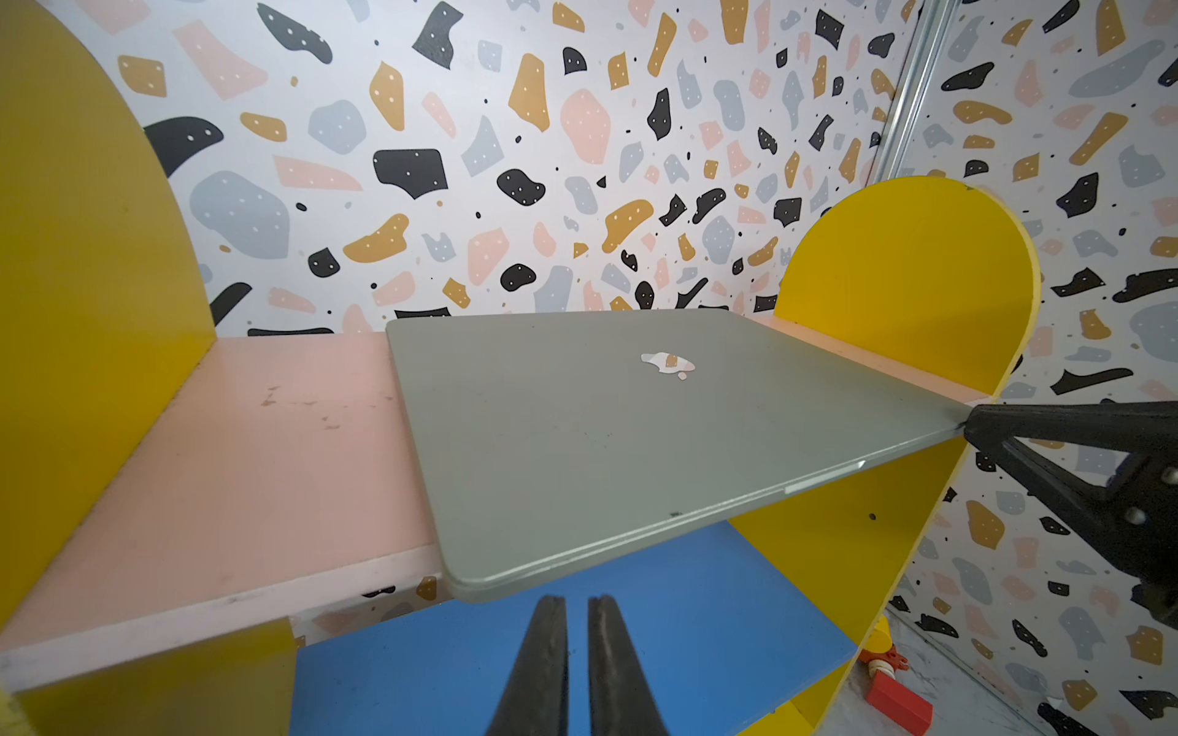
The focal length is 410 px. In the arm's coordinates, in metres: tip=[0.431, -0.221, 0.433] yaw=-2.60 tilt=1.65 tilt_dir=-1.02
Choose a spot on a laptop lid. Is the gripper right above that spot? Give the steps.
Laptop lid: at (636, 433)
Going straight down, the gripper lands at: (581, 624)
Offset right in the image ≈ 0.023 m
Offset up in the image ≈ 0.083 m
Image right, in the arm's axes = (cos(yaw), sin(yaw)) = (cos(-2.60), sin(-2.60)) = (-0.857, -0.516)
Image up, in the arm's axes = (-sin(yaw), cos(yaw)) = (0.516, -0.857)
Move = offset right × image right + offset up × image up = 0.023 × (-0.857, -0.516) + 0.083 × (0.516, -0.857) = (0.023, -0.083) m
New position = tip + move = (0.431, -0.221) + (0.023, -0.083) = (0.454, -0.304) m
Length of the move = √(0.023² + (-0.083)²) = 0.086 m
Lined up (within 0.02 m)? 0.086 ≥ 0.02, so no
